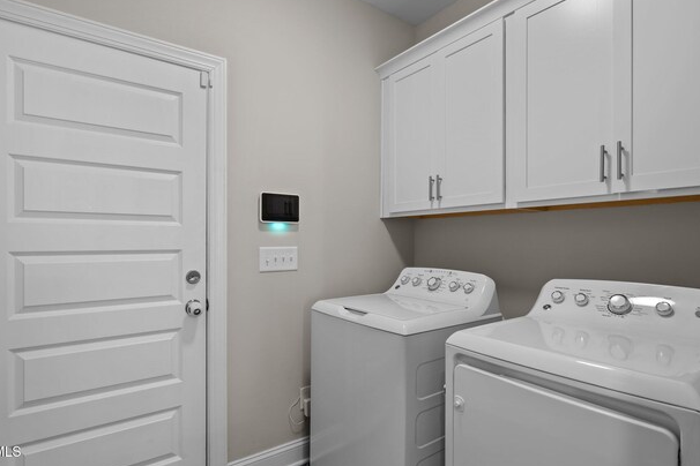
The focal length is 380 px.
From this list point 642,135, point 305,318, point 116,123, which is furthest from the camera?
point 305,318

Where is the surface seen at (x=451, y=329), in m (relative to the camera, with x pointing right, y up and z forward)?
(0.41, -0.39, 1.56)

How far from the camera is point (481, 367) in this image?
48.1 inches

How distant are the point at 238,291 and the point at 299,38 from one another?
1369mm

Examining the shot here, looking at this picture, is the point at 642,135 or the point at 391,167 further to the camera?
the point at 391,167

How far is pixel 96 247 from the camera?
1.52 m

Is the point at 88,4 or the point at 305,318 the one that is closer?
the point at 88,4

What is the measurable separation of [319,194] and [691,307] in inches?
63.5

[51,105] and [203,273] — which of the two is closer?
[51,105]

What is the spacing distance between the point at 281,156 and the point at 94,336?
114 centimetres

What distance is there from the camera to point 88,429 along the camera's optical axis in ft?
5.00

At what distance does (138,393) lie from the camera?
161 cm

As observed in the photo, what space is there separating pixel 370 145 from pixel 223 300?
1.23 m

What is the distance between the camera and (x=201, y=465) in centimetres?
177

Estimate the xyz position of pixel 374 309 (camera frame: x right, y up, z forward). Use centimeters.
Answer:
(11, -33, 167)

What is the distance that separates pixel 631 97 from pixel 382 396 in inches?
54.8

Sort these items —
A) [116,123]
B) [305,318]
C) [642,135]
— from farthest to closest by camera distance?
1. [305,318]
2. [116,123]
3. [642,135]

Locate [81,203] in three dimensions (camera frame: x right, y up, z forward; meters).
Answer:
(-1.04, 0.11, 1.49)

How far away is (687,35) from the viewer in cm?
118

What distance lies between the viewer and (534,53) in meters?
1.57

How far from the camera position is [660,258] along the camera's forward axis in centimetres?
150

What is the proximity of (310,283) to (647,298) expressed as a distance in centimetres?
146

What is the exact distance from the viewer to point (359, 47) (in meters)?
2.28
